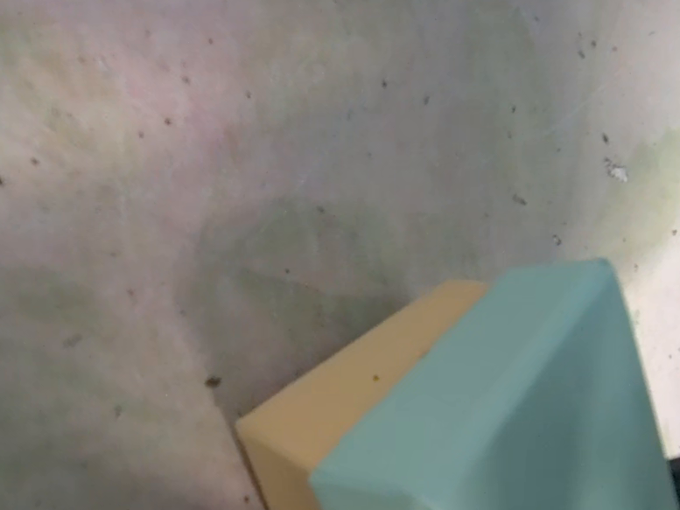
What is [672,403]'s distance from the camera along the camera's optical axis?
0.591 feet

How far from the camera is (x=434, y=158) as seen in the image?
10.9 centimetres

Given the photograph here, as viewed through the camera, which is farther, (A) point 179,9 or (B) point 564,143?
(B) point 564,143

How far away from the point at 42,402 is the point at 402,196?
0.065 meters

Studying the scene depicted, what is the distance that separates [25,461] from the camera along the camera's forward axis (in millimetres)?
66

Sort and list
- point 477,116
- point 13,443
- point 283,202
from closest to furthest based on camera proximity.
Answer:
point 13,443
point 283,202
point 477,116

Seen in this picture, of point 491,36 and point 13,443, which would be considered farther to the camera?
point 491,36

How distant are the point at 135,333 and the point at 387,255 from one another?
1.79 inches

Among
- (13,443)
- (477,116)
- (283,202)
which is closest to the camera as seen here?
(13,443)

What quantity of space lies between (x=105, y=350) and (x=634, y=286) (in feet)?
0.452

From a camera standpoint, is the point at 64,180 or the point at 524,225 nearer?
the point at 64,180

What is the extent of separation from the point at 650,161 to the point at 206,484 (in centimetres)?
13.7

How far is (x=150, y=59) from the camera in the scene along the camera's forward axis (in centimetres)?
7.5

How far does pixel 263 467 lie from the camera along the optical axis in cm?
8.3

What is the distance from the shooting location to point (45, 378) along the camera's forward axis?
67 millimetres

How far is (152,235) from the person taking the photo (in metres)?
0.075

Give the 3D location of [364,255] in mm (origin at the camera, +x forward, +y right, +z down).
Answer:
(99, 4, 1)

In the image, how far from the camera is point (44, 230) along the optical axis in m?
0.067

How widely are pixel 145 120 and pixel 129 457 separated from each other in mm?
41

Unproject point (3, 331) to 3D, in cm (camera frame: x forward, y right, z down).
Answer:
(6.4, -3.9, 0.8)

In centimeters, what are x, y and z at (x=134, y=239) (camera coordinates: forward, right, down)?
(7.4, -2.7, -0.2)

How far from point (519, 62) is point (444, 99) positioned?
0.077ft

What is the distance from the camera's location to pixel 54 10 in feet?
0.222
